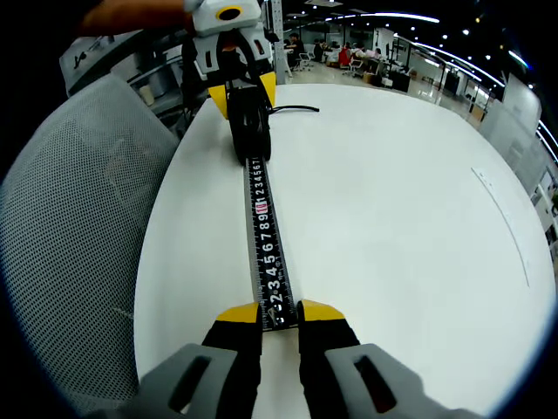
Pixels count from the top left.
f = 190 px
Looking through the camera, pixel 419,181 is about 7.9 inches away.
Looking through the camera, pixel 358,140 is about 10.1 inches away.
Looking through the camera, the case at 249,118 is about 7.2 inches away.
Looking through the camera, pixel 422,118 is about 14.1 inches away.
